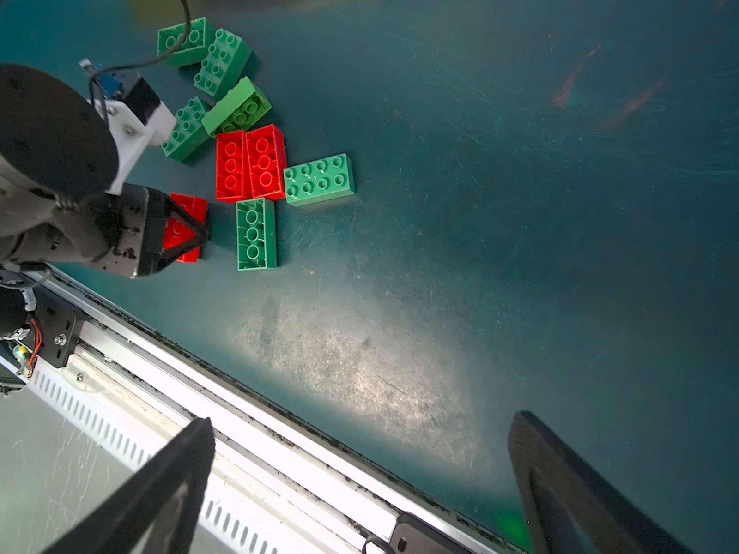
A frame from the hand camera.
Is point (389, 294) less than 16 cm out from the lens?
no
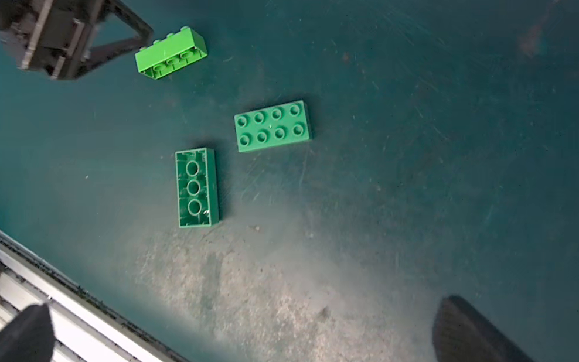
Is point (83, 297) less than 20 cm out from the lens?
no
